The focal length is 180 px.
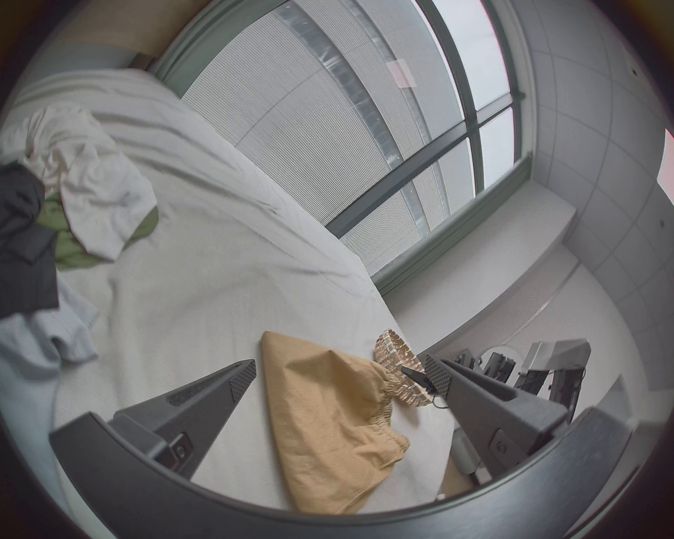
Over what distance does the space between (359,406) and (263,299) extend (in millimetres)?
256

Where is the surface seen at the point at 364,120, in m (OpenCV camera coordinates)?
(0.181, -0.981, 0.976)

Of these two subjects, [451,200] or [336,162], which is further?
[451,200]

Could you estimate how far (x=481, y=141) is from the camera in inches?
48.19

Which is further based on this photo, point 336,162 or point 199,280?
point 336,162

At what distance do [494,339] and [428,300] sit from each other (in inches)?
43.44

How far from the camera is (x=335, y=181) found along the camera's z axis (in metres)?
1.234

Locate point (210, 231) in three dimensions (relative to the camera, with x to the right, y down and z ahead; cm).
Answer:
(-23.8, -7.2, 29.5)

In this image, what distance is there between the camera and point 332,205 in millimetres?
1372

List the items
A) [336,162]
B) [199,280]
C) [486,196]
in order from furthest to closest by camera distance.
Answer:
[486,196] → [336,162] → [199,280]

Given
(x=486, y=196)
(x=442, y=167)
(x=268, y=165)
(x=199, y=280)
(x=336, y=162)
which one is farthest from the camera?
(x=486, y=196)

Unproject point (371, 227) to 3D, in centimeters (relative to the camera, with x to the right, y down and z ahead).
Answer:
(28.9, -36.1, 149.6)

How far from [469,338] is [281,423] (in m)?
2.436

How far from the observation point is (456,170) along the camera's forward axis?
1384 mm

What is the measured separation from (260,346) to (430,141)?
69.22 inches

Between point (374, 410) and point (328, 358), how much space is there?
13.8 cm

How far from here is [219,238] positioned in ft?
1.010

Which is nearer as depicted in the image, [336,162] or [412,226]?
[336,162]

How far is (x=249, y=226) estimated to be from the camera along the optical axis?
0.422 meters

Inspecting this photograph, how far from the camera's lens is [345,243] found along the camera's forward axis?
59.73 inches

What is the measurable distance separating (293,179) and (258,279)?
99.9 centimetres

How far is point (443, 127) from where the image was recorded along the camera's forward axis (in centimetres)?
114.0

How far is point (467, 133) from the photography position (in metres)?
1.082
